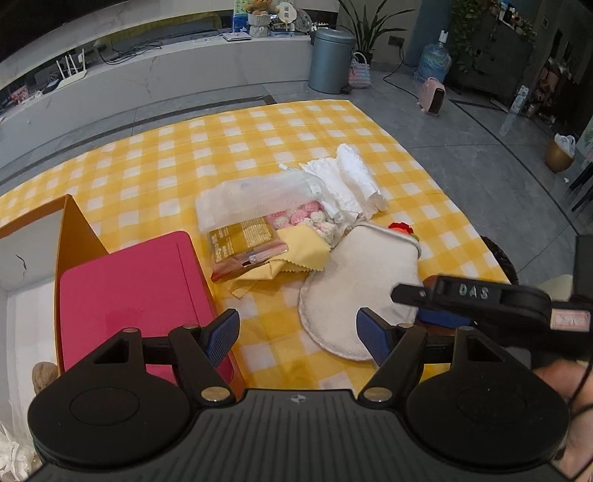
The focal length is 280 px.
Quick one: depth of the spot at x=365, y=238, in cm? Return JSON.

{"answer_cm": 31.1}

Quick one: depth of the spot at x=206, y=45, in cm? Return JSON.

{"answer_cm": 115.2}

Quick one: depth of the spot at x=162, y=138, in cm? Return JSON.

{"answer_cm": 43.0}

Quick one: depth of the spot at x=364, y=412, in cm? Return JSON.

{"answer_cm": 5.4}

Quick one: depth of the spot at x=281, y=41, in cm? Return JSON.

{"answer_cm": 127.2}

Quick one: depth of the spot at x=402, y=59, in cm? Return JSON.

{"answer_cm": 186.7}

